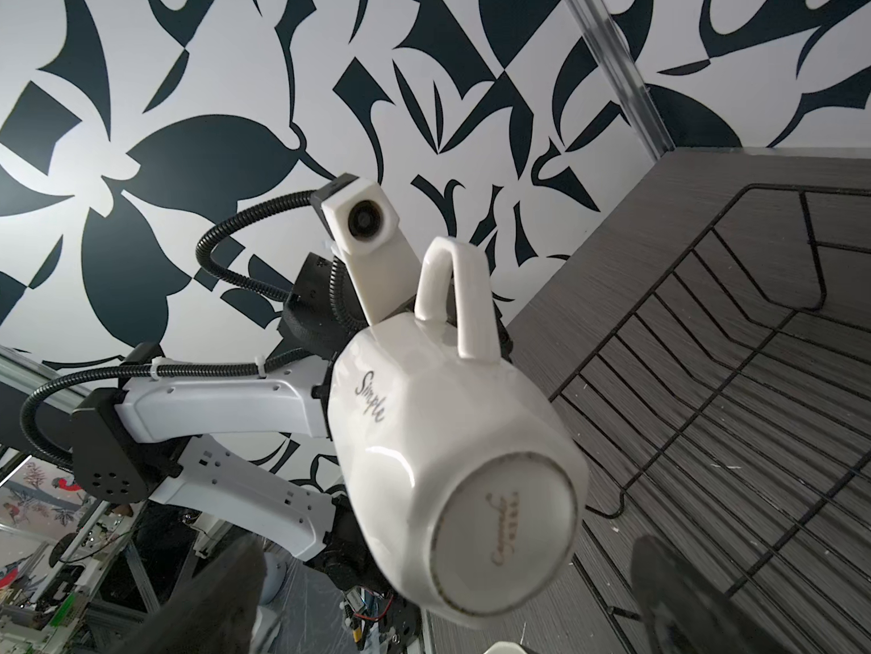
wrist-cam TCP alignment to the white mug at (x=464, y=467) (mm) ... 5 right and 18 up
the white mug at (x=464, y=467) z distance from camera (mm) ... 93
